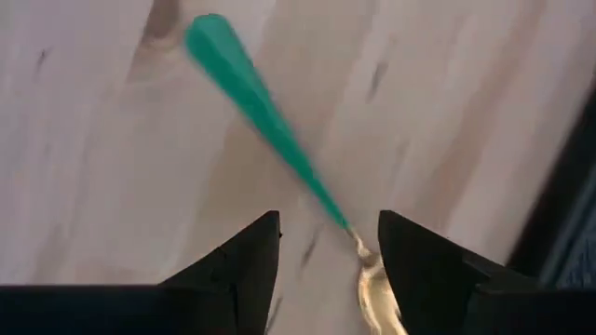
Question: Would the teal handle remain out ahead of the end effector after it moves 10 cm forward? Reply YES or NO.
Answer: NO

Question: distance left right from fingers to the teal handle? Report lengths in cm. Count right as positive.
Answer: -4.7

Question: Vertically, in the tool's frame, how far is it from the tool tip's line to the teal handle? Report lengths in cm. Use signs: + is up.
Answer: 6.2

